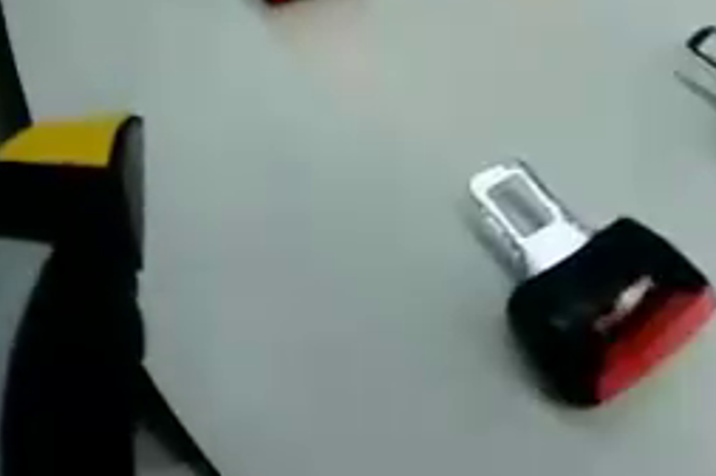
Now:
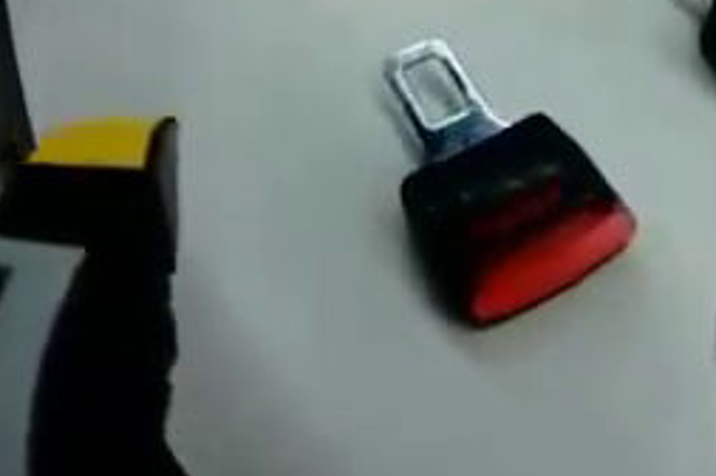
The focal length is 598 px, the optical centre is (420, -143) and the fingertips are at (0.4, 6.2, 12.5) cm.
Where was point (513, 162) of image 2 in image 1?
[611, 262]
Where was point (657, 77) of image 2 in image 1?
[710, 175]
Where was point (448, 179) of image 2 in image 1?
[561, 286]
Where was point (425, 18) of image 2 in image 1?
[495, 139]
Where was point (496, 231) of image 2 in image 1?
[611, 323]
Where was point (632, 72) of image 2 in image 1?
[689, 173]
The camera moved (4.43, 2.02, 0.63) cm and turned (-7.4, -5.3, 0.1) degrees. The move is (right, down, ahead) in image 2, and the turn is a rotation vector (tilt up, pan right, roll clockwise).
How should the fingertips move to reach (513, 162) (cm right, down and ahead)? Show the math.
Same point in image 1: (611, 262)
Lens distortion: too large to triangulate
Depth by eye ≈ 13.2 cm
Right of the camera ≈ 2.3 cm
Down from the camera ≈ 7.5 cm
Offset = (right, down, depth) − fingertips = (2.3, 7.5, 13.2) − (0.4, 6.2, 12.5) = (1.9, 1.3, 0.7) cm
Between the fingers? maybe
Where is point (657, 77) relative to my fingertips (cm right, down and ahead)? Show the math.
Same point in image 1: (710, 175)
Lens distortion: too large to triangulate
Depth by eye ≈ 17.8 cm
Right of the camera ≈ 7.9 cm
Down from the camera ≈ 7.3 cm
Offset = (right, down, depth) − fingertips = (7.9, 7.3, 17.8) − (0.4, 6.2, 12.5) = (7.5, 1.1, 5.3) cm
Between the fingers? no
